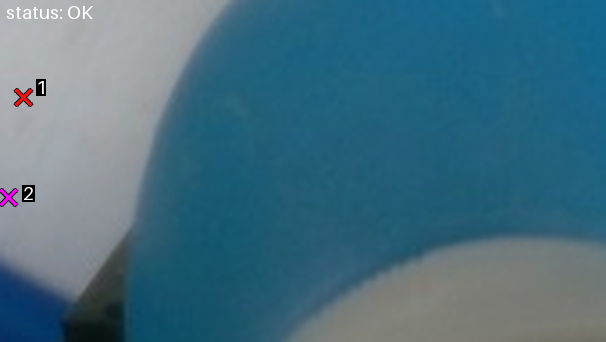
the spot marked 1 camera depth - 0.318 m.
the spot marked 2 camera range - 0.326 m.
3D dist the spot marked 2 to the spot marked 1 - 0.042 m.
